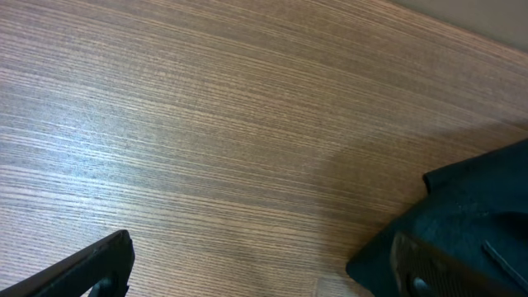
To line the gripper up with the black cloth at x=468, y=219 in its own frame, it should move 161 millimeters right and 69 millimeters down.
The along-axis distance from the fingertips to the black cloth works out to 93 millimeters.
